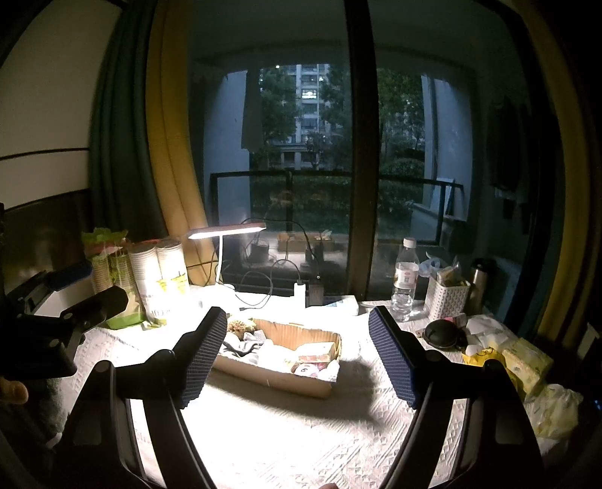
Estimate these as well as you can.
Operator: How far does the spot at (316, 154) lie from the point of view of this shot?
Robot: 66.7 cm
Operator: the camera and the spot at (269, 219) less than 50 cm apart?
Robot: no
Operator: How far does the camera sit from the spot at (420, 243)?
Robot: 68.3 cm
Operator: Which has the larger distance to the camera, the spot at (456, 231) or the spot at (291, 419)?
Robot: the spot at (456, 231)
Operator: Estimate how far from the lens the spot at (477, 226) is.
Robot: 64.8 cm
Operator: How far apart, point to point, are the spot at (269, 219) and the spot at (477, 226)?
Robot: 73.7 cm
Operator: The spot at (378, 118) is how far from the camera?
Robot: 55.7 cm
